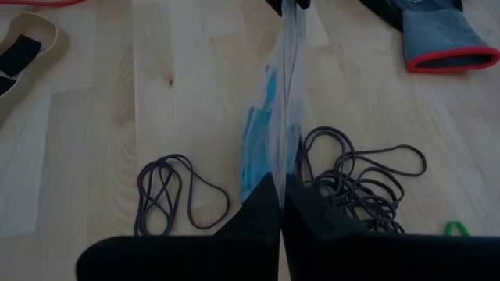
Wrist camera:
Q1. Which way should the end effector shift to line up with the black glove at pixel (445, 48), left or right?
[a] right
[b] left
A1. a

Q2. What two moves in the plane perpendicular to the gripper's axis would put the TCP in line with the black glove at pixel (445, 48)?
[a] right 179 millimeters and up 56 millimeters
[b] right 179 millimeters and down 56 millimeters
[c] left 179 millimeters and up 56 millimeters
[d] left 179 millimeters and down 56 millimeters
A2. a

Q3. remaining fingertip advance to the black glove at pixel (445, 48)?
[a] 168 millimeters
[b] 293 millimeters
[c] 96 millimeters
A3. a

